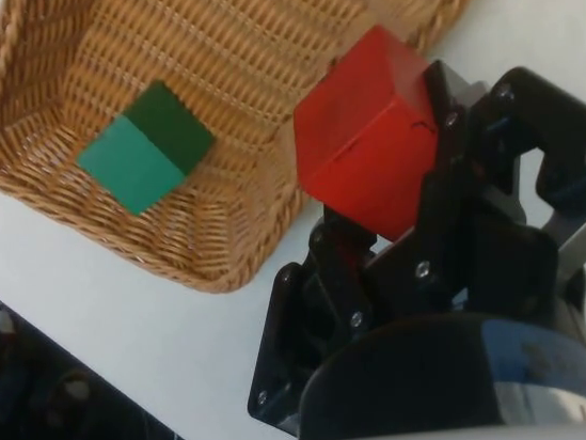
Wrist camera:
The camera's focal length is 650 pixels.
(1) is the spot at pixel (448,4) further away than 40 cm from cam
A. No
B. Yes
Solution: A
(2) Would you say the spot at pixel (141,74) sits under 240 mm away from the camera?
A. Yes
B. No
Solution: B
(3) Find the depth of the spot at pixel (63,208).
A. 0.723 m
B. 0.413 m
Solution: B
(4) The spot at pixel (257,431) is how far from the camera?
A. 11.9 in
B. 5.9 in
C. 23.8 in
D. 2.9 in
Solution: C
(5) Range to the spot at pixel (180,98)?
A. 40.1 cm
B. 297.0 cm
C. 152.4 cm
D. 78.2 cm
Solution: A
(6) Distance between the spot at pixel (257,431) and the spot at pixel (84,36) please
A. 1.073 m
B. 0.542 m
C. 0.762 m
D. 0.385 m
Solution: D
